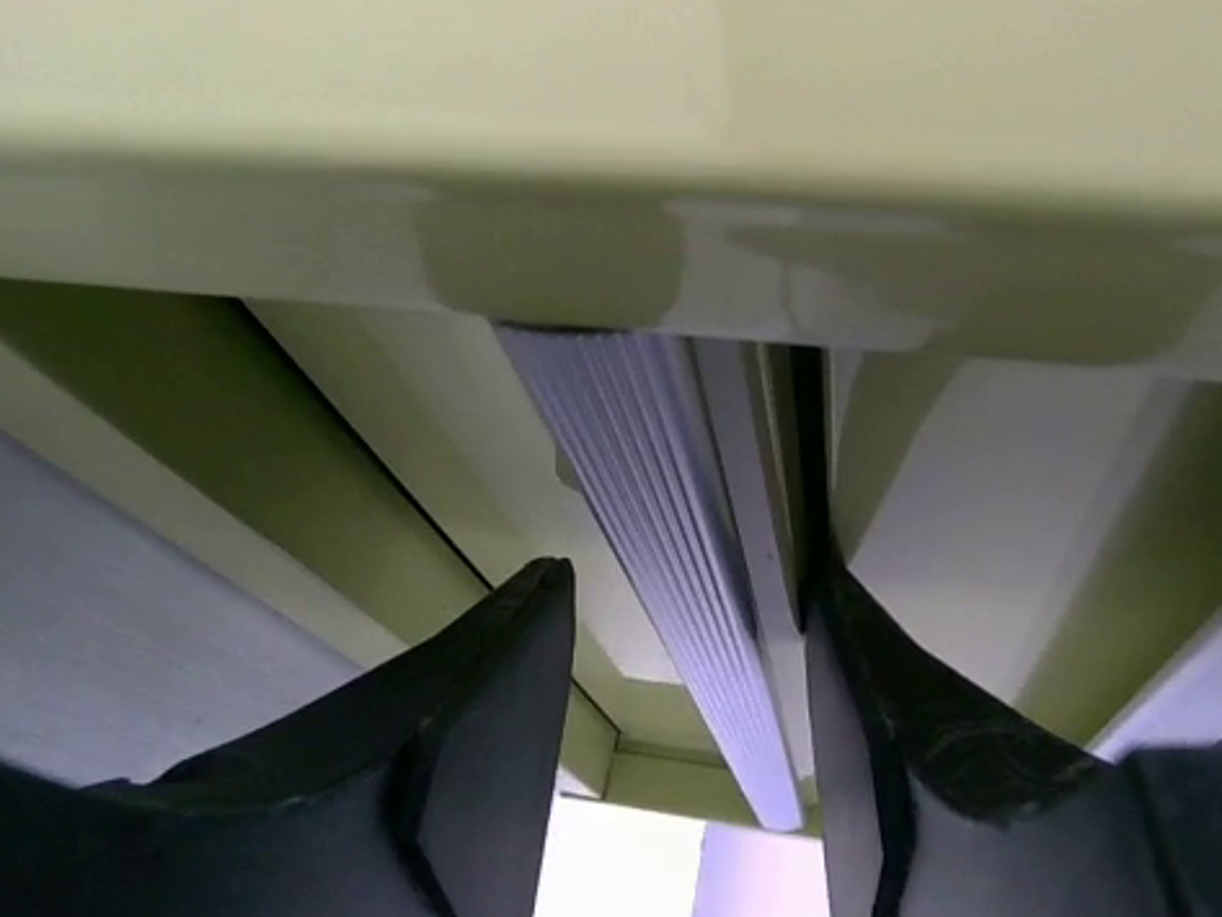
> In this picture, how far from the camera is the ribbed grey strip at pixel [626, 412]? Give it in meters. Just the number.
0.080
